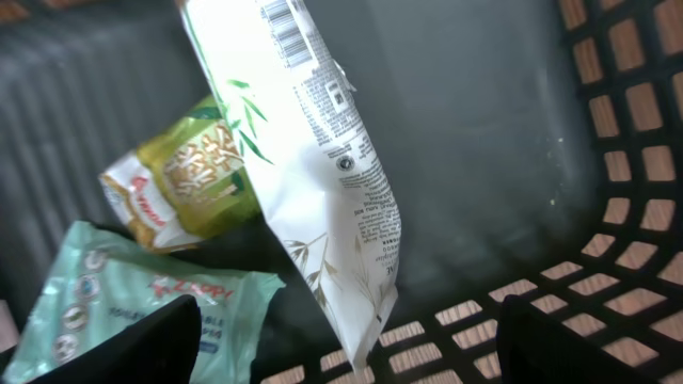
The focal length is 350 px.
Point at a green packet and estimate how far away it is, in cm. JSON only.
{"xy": [178, 191], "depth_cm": 17.7}
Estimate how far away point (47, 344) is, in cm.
17.8
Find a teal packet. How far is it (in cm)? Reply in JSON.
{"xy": [112, 282], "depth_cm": 18.4}
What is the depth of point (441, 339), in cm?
18.6
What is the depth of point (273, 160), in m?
0.161
